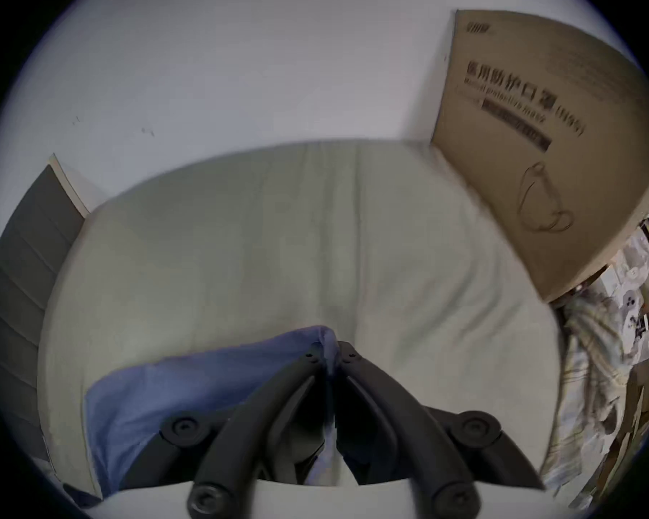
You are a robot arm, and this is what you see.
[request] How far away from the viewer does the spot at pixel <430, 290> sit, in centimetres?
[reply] Around 26.1 centimetres.
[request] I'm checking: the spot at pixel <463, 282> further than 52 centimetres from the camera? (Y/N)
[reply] N
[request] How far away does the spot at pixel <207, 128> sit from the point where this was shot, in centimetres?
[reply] The depth is 46.5 centimetres.
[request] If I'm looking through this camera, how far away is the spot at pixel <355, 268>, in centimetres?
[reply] Around 28.4 centimetres.
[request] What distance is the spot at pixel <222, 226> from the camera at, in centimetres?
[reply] 34.5 centimetres or so.
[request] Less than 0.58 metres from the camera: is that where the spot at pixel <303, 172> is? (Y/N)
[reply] Y
